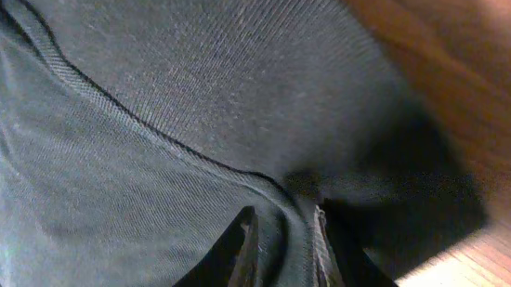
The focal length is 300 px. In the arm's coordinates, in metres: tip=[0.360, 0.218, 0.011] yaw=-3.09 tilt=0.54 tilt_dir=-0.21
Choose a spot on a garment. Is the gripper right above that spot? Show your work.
Garment: pixel (202, 96)
Spot straight below the gripper: (304, 208)
Gap right in the picture ≈ -0.043 m
Gap up in the picture ≈ 0.036 m
Picture right, in the arm's axes = (cos(yaw), sin(yaw)) = (cos(-3.09), sin(-3.09)) = (-0.999, -0.052)
Picture up, in the arm's axes = (-sin(yaw), cos(yaw)) = (0.052, -0.999)
Move = gap right × picture right + gap up × picture up = -0.043 × (-0.999, -0.052) + 0.036 × (0.052, -0.999) = (0.045, -0.034) m
New position = tip + move = (0.360, 0.218) + (0.045, -0.034) = (0.405, 0.184) m
Distance to move = √(0.045² + (-0.034)²) = 0.056 m
Lined up (within 0.02 m)? 0.056 ≥ 0.02, so no
